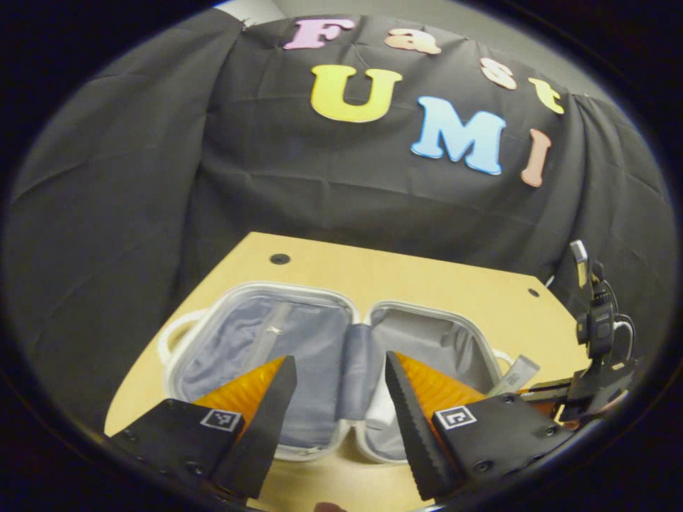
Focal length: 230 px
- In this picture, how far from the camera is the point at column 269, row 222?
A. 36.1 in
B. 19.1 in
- A. 36.1 in
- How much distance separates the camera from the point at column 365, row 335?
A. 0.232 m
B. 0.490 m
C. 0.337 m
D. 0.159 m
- C. 0.337 m
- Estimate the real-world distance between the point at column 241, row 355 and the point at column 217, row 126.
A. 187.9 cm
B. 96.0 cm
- B. 96.0 cm
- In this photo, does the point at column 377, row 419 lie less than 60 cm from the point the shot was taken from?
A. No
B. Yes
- B. Yes
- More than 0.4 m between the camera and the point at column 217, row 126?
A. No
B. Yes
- B. Yes
